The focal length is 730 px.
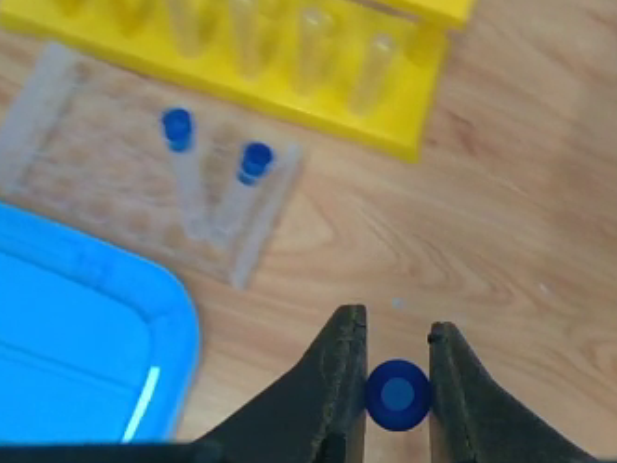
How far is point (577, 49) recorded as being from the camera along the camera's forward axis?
16.86 inches

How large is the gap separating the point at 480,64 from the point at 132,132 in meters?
0.20

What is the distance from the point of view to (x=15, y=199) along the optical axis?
387 mm

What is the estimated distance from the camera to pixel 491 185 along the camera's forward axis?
0.40 m

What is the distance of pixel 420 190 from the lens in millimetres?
401

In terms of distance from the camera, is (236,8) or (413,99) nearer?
(236,8)

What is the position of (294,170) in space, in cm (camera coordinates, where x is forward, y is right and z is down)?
(40.1, -0.7, -3.3)

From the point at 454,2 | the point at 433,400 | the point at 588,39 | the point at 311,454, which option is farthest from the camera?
the point at 588,39

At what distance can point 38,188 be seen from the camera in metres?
0.39

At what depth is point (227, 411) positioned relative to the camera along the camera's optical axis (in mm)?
368

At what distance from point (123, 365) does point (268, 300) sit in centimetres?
7.7

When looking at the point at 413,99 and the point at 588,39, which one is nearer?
the point at 413,99

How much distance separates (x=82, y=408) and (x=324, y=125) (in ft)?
0.61

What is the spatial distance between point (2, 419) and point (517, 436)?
1.059 feet

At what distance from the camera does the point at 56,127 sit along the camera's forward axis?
39.8 cm

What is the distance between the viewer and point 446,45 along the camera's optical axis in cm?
42.2

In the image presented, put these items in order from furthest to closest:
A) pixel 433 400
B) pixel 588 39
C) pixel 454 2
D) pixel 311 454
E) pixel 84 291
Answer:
pixel 588 39
pixel 84 291
pixel 454 2
pixel 433 400
pixel 311 454

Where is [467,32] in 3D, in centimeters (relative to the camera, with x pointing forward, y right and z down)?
(42.6, 9.5, -11.9)

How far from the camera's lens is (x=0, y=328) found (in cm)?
36.4

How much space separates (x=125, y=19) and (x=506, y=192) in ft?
0.73

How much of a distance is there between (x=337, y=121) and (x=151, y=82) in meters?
0.10

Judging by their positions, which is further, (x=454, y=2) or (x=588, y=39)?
(x=588, y=39)

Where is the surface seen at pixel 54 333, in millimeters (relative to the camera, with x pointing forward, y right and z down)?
(365, -120, 49)
